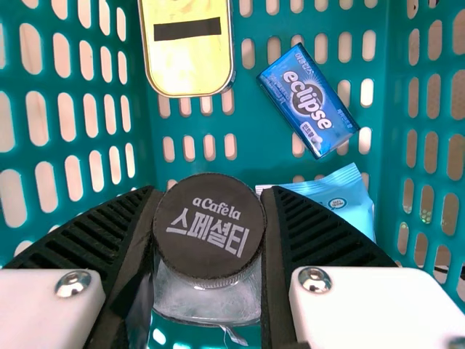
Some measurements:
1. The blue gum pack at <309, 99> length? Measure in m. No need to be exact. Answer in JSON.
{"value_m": 0.08}
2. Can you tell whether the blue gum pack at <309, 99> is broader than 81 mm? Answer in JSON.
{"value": false}
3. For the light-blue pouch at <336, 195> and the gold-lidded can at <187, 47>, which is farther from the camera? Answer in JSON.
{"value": "light-blue pouch"}
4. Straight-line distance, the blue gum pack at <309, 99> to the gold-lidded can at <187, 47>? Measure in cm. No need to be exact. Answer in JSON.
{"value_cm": 9}
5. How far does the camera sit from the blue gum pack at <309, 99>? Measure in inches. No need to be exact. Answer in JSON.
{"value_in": 8}
